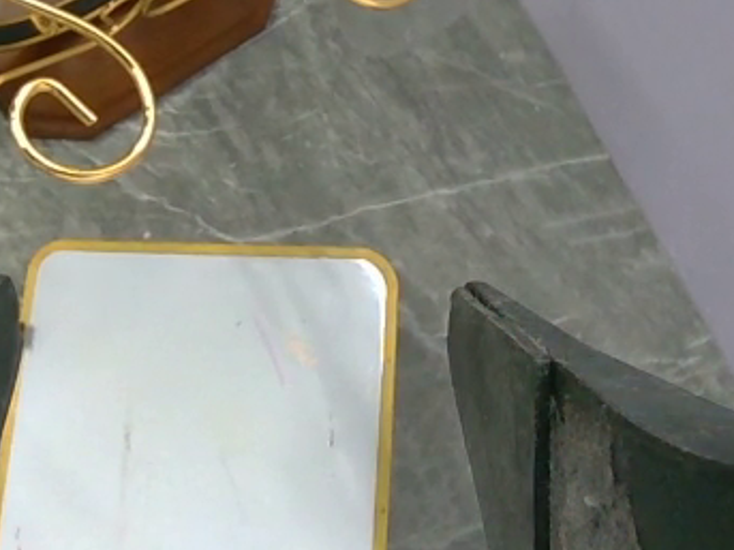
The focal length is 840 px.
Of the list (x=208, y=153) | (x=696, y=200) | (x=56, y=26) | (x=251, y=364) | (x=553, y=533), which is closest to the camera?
(x=553, y=533)

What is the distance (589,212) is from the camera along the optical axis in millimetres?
667

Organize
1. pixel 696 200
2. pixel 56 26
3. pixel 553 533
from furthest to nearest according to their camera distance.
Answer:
pixel 696 200
pixel 56 26
pixel 553 533

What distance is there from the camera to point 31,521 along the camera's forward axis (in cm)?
43.8

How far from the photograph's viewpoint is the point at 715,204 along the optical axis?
630 mm

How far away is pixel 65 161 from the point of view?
0.508 m

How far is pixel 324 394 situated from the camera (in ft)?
1.393

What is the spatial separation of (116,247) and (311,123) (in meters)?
0.183

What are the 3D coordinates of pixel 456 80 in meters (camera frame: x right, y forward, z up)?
(0.067, 0.636, 0.147)

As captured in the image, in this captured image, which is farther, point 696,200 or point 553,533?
point 696,200

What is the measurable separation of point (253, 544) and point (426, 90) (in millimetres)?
352

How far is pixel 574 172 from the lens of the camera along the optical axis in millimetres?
668

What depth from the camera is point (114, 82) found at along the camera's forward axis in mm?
513

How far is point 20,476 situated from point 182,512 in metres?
0.095

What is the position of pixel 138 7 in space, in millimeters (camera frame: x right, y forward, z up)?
(-147, 517, 172)

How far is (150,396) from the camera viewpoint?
439mm

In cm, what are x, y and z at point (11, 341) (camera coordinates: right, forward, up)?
(-5.9, 13.6, -1.1)

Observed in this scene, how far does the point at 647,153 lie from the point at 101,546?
1.552 feet

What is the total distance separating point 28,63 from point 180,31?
0.336ft

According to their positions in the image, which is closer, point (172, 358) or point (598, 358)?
point (598, 358)

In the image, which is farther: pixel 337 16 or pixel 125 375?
pixel 337 16

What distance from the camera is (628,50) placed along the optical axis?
2.032 ft

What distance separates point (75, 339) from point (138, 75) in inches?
9.10
